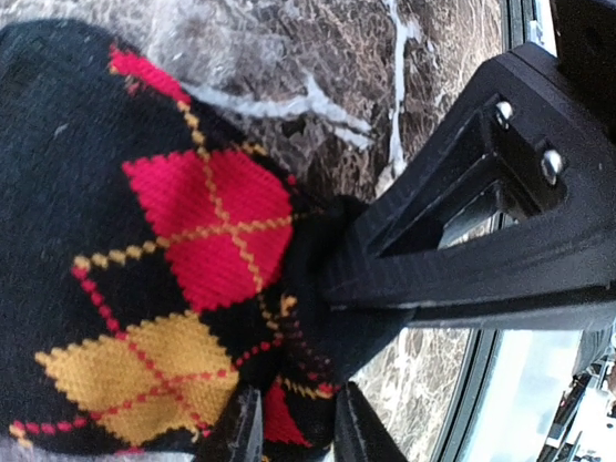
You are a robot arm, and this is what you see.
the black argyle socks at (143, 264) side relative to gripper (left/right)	left
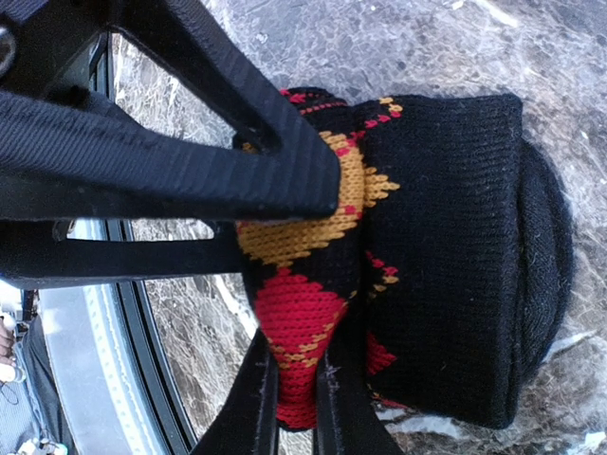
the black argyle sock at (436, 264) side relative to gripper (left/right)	right
